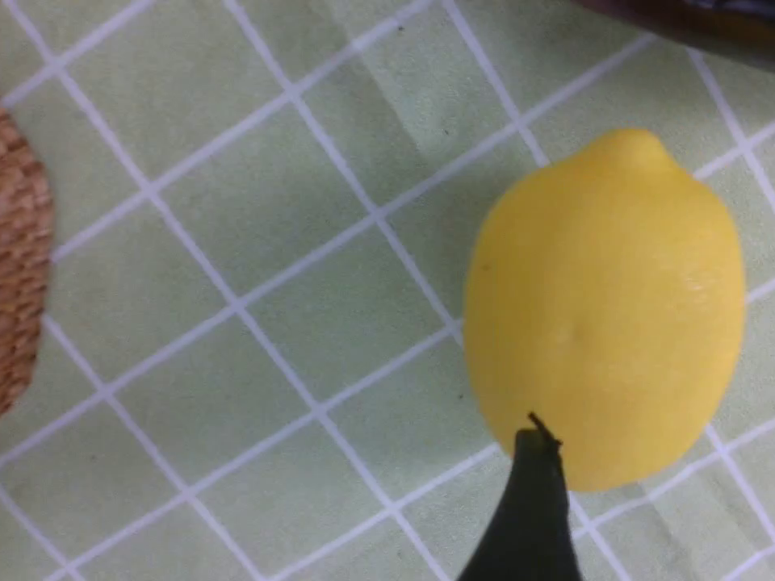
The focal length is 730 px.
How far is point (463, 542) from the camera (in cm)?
22.6
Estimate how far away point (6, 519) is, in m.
0.22
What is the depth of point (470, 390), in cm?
21.6
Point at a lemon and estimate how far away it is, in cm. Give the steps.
Position in the image: (605, 301)
Opposite edges: (532, 174), (680, 456)
Size in pixels = sqrt((680 - 532)^2 + (456 - 174)^2) = 318 px
Real size ≈ 7.4 cm
Depth = focal length * real size / size in pixels = 730 * 7.4 / 318 = 17.0 cm
